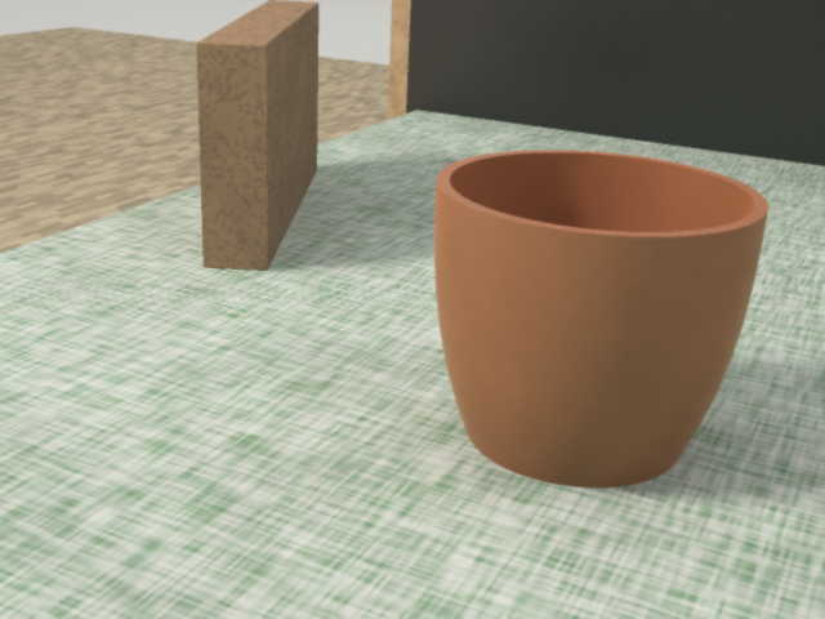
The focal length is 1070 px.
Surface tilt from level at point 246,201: 90 deg
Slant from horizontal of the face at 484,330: 84 deg
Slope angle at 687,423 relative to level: 73 deg
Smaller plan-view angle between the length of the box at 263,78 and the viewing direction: 1 deg
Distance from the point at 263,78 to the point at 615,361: 28.2 cm
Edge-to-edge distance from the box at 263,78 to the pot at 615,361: 16.9 cm
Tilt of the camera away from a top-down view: 69 deg
